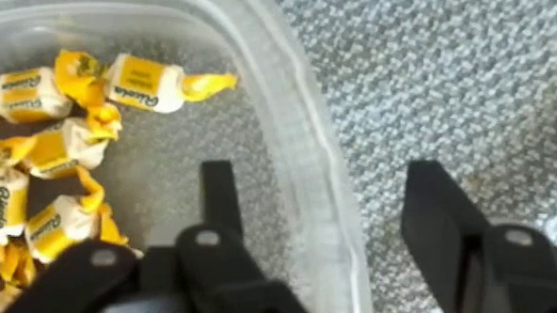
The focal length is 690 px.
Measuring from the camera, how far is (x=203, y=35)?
20.2 cm

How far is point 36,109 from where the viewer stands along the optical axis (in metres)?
0.207

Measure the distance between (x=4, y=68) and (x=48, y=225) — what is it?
2.09 inches

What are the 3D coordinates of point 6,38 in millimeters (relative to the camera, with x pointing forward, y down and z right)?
(203, -36, -83)

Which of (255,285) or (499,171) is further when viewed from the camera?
(499,171)

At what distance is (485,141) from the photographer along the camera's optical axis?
0.663ft

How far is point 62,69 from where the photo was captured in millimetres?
203

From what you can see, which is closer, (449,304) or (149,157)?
(449,304)

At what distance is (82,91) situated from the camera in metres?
0.204

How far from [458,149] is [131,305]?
0.120m

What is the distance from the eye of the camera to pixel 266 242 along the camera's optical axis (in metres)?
0.214

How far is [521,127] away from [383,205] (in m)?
0.043

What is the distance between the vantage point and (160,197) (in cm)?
21.9

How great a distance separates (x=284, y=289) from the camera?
104 mm

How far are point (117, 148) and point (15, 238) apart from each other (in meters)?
0.043

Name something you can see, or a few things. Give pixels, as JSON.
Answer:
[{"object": "lunch box", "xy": [305, 124]}]

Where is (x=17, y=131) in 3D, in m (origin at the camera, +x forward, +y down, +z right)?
(0.217, -0.008, -0.085)

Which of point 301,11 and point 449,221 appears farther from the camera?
point 301,11
